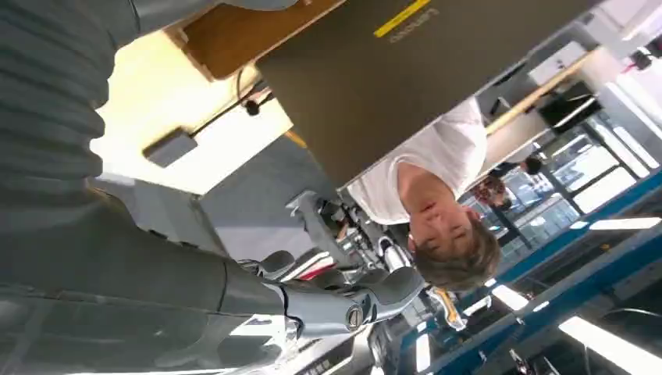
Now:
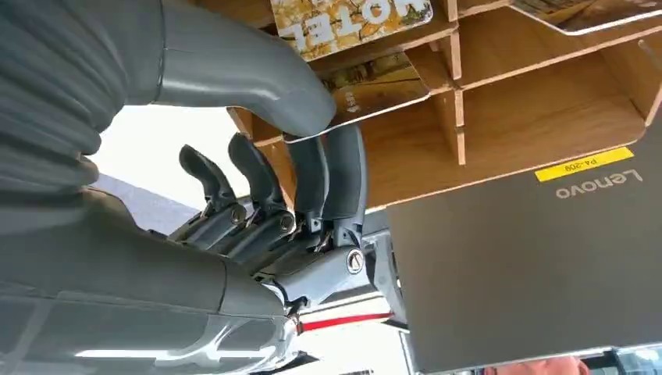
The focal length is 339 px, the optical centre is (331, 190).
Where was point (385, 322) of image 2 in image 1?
hidden
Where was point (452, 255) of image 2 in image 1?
[336, 108]
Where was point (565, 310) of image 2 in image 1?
[413, 106]
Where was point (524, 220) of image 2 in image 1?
[376, 66]
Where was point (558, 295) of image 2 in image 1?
[407, 100]
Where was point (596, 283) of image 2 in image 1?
[427, 83]
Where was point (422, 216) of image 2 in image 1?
[307, 93]
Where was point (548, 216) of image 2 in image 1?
[390, 57]
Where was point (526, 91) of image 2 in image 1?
out of view
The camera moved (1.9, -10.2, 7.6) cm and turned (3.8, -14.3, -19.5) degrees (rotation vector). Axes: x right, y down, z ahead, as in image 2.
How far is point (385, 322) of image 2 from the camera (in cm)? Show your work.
Match in image 1: hidden, so can't triangulate
Depth by eye ≈ 319.5 cm
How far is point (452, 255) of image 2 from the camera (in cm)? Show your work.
Match in image 1: (336, 108)
Lens distortion: small
Without the rotation = (336, 108) rotated by (-3.8, 14.3, 19.5) degrees = (445, 149)
Shift in y = 149 − 255 = -106 px
Pixels from centre = 149 − 190 = -41 px
Depth = (focal length × move down − pixels from centre × move ahead) / shift = (339 × (-10.2) − (-41) × 7.6) / (-106) = (-3457.8 − (-311.6)) / (-106) = -3146.2 / (-106) = 29.7 cm
